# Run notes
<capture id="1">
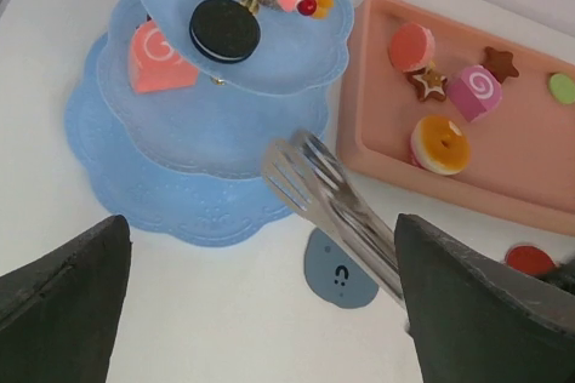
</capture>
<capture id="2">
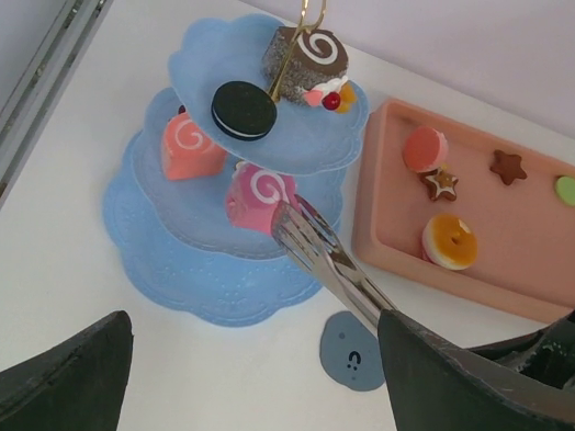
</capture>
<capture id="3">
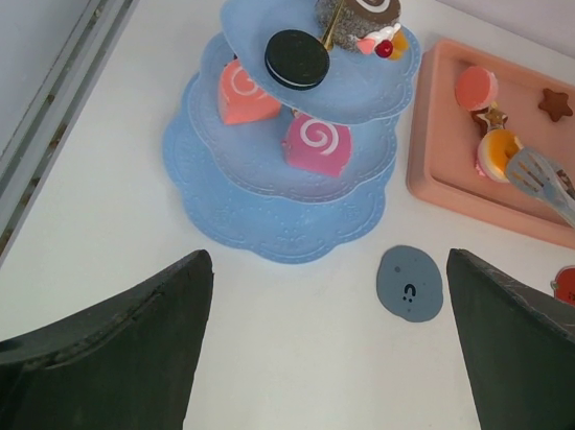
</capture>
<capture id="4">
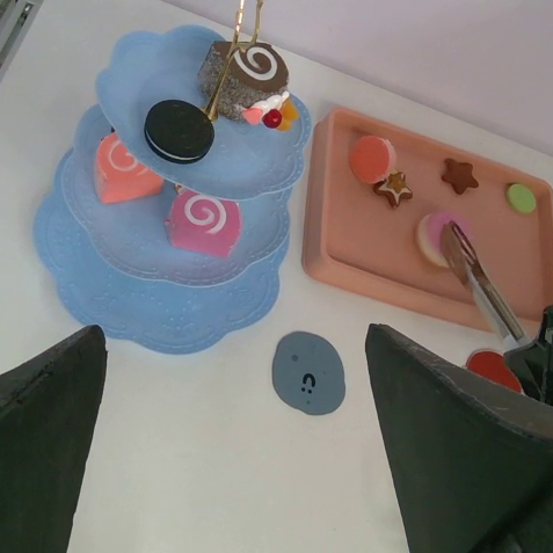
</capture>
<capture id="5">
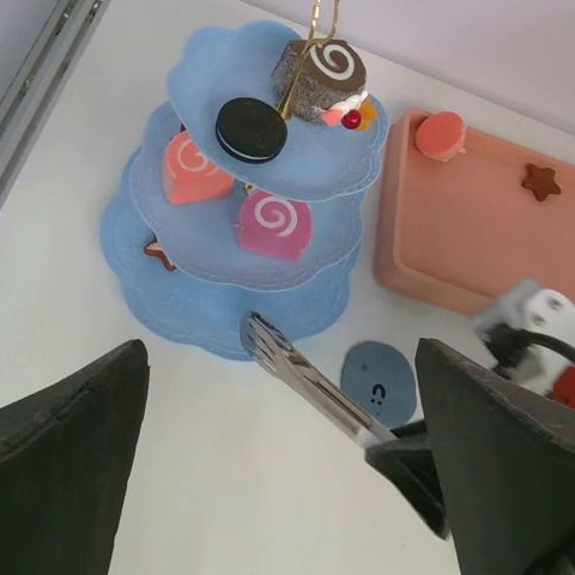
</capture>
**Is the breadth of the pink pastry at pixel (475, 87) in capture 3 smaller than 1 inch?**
Nope.

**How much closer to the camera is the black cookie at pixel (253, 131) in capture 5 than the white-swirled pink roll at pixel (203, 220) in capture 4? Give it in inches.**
2.9 inches.

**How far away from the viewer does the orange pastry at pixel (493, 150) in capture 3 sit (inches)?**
21.8 inches.

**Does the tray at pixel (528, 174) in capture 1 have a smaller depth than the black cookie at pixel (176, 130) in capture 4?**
Nope.

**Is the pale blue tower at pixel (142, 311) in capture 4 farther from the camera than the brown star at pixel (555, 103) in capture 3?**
Nope.

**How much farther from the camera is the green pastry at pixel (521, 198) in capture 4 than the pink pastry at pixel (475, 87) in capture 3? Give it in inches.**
3.8 inches.

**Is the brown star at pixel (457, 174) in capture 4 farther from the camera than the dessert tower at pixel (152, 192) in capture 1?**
Yep.

